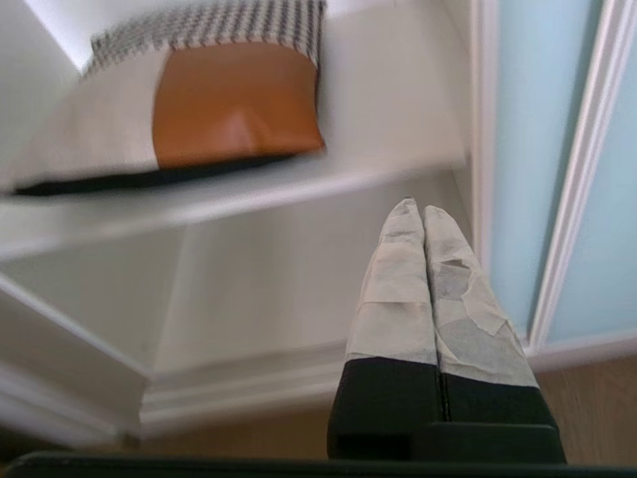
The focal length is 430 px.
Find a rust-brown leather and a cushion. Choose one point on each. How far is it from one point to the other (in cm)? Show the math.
Rust-brown leather: pixel (234, 103), depth: about 53.0 cm
Cushion: pixel (187, 107), depth: about 53.7 cm
Offset in the image plane: about 6.2 cm
Depth offset = 53.7 - 53.0 = 0.7 cm
Total distance = sqrt(offset in the image plane^2 + depth offset^2) = sqrt(6.2^2 + 0.7^2) = 6.2 cm
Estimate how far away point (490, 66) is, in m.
0.406
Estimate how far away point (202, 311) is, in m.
1.081
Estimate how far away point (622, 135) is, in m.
0.491
